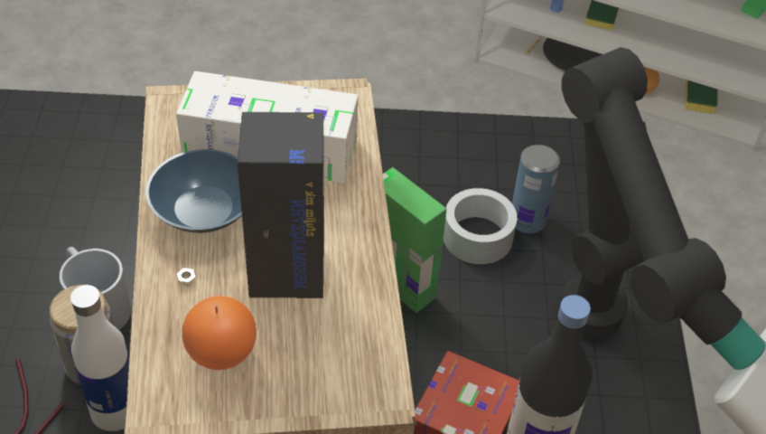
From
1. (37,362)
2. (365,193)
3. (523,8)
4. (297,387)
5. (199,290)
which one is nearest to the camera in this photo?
(297,387)

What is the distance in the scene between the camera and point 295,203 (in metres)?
1.017

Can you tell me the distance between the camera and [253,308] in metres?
1.113

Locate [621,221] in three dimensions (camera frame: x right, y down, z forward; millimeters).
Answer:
(290, 5, 1356)

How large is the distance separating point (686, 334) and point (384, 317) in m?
1.340

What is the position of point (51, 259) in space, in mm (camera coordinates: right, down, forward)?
(-456, 59, 1533)

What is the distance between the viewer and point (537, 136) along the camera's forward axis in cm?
173.1

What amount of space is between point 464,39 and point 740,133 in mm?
730

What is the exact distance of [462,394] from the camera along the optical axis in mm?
1377

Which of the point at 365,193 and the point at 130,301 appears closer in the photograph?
the point at 365,193

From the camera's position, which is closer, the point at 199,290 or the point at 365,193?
the point at 199,290

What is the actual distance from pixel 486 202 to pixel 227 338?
652 millimetres

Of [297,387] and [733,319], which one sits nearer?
[297,387]

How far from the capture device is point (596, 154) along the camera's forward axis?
51.53 inches

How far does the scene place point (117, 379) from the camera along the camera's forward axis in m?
1.289

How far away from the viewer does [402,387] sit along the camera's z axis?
105.9 centimetres

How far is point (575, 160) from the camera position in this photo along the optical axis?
1700mm

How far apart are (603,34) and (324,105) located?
1618 mm

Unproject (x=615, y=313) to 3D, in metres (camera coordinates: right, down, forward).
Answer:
(0.306, 0.127, 1.465)

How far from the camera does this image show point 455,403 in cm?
136.8

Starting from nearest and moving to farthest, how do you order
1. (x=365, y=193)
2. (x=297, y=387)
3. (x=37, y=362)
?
(x=297, y=387) → (x=365, y=193) → (x=37, y=362)

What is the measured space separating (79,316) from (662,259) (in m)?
0.626

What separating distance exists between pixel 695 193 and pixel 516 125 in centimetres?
96.1
